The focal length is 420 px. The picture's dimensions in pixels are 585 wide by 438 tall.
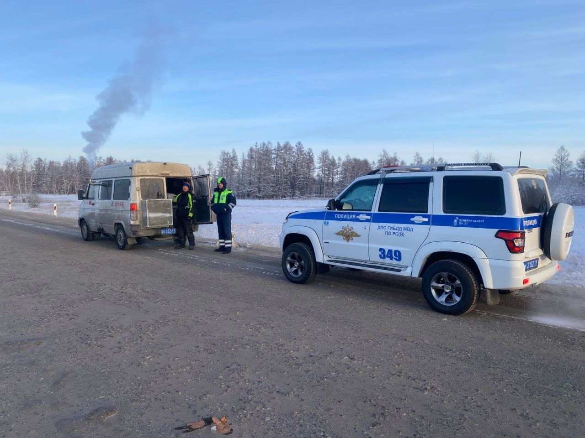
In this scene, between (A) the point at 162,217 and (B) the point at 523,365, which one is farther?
(A) the point at 162,217

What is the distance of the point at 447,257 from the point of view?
6.14 meters

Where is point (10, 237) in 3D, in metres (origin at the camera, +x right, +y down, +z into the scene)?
(-10.43, 0.68, 15.43)

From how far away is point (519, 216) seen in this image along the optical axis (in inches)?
212

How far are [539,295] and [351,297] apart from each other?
3.15 m

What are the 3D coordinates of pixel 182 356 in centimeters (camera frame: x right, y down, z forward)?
(-119, 149, 450)

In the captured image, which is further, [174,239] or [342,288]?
[174,239]

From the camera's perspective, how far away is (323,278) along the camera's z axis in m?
8.59

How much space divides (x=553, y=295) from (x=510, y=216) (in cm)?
256

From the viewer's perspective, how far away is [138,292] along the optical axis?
7258 mm

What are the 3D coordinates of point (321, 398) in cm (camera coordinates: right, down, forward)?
(26, 156, 363)

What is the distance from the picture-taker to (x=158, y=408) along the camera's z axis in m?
3.48

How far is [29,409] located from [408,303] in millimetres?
5118

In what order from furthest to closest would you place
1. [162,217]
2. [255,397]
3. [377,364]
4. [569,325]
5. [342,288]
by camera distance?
1. [162,217]
2. [342,288]
3. [569,325]
4. [377,364]
5. [255,397]

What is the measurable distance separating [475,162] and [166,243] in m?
10.6

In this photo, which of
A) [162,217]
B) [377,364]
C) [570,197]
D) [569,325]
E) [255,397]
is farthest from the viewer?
[570,197]

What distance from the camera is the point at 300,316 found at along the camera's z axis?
19.5 ft

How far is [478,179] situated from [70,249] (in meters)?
11.4

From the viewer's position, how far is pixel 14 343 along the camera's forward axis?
495cm

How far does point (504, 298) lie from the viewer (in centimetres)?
691

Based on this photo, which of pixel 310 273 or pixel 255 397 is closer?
pixel 255 397

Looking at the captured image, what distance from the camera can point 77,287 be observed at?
7.64 metres

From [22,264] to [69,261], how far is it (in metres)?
0.99
